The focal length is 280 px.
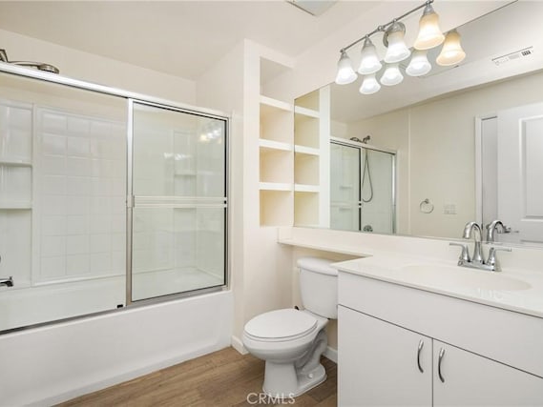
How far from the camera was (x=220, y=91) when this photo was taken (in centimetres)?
243

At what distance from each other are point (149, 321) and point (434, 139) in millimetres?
2128

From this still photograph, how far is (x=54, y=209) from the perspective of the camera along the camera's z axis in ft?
7.41

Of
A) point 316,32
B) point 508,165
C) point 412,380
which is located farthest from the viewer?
point 316,32

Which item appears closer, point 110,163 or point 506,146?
point 506,146

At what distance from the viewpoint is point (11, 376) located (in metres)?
1.43

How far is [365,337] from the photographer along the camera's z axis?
4.18 feet

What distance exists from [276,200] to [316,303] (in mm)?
988

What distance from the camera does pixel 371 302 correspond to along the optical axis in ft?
4.10

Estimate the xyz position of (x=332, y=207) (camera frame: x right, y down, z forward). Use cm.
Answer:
(48, 3, 219)

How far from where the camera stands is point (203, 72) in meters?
2.67

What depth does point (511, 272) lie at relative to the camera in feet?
4.13

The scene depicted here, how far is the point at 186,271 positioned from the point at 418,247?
174 centimetres

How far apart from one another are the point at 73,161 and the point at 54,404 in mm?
1771

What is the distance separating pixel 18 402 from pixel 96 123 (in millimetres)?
2045

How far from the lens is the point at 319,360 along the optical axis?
1.87 metres

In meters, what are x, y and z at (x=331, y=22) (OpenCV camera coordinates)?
(0.42, -1.27, 1.95)

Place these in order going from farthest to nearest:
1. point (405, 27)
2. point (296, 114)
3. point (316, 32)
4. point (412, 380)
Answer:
point (296, 114) > point (316, 32) > point (405, 27) > point (412, 380)

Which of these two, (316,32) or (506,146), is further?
(316,32)

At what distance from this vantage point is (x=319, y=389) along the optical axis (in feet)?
5.61

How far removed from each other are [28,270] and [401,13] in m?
3.19

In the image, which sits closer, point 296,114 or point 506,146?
point 506,146

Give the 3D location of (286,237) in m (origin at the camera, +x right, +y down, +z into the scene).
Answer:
(0.13, 0.29, 2.36)
